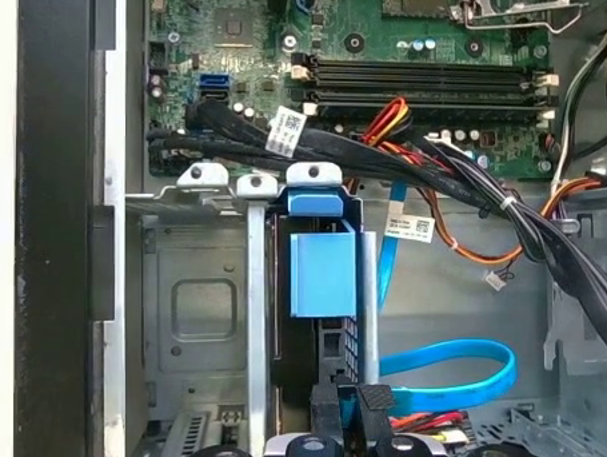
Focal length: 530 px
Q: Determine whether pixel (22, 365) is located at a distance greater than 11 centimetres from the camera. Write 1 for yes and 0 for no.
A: 1
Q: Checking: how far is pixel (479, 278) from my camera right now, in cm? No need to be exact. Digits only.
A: 33
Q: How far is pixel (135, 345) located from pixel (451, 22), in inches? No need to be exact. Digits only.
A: 10
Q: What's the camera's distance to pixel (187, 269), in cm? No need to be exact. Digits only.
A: 31
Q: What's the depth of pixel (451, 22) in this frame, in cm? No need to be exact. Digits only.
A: 32
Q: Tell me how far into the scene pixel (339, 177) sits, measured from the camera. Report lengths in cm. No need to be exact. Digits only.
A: 16
